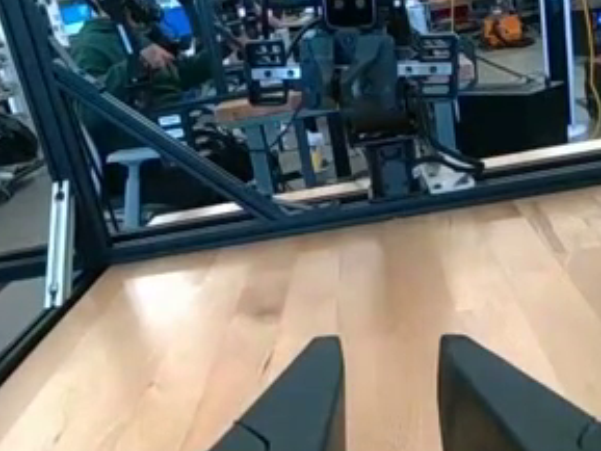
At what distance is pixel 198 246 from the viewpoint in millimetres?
762

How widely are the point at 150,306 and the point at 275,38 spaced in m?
0.266

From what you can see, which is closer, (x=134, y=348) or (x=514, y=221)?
(x=134, y=348)

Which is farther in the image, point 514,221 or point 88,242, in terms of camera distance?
point 88,242

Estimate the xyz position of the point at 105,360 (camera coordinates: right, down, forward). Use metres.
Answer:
(-0.155, 0.108, 0.537)

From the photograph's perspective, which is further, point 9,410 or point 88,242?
point 88,242

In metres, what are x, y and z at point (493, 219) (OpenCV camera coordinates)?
(0.190, -0.006, 0.657)

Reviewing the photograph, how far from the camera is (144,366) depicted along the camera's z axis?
511 millimetres

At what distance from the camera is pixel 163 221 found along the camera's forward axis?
32.44 inches

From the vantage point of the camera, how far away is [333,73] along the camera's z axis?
1.870 feet

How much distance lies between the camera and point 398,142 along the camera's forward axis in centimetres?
72.9

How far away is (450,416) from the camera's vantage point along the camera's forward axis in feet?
0.309

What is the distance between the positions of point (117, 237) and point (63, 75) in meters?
0.188

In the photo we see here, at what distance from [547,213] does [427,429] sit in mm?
347

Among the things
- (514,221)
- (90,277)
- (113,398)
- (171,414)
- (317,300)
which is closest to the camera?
(171,414)

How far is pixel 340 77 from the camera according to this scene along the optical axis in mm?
575

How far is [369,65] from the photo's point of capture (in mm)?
563

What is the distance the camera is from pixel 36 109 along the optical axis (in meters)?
0.703

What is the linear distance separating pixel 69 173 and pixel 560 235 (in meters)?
0.496

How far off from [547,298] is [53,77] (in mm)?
524

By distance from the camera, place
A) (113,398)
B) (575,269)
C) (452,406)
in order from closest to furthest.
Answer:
(452,406)
(113,398)
(575,269)

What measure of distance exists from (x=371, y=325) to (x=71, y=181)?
394 mm

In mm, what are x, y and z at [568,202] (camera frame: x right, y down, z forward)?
(265, -22, 660)
